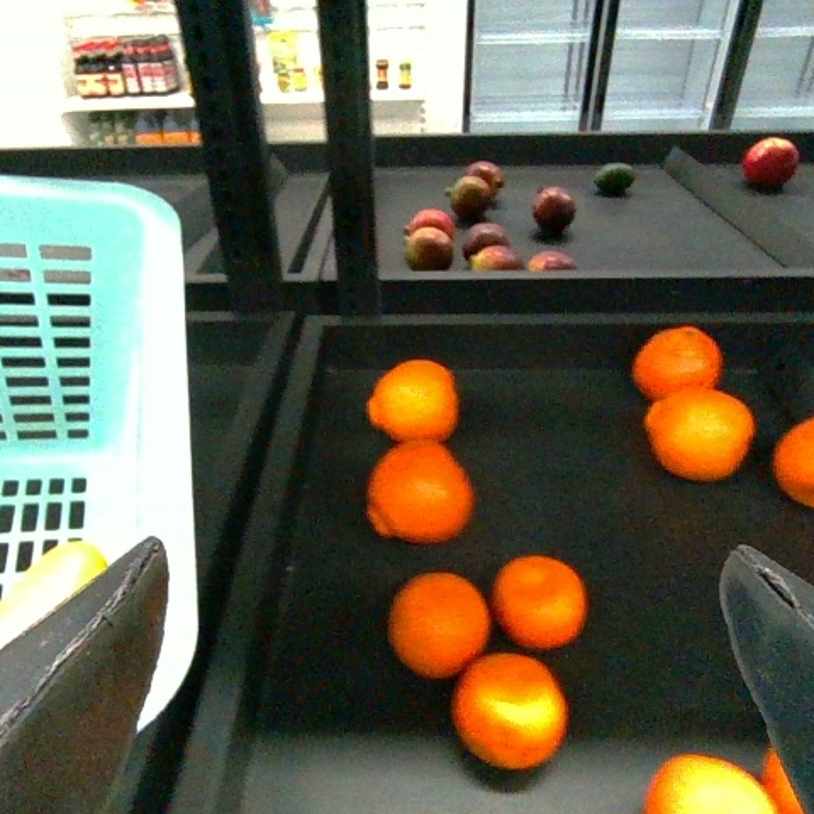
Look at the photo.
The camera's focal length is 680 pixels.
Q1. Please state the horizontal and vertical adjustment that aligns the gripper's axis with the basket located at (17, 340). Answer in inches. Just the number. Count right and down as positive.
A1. (-9.0, 3.6)

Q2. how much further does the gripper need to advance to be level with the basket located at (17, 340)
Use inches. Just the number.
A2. 11.4

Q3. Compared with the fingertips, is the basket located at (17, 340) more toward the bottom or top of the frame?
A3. top

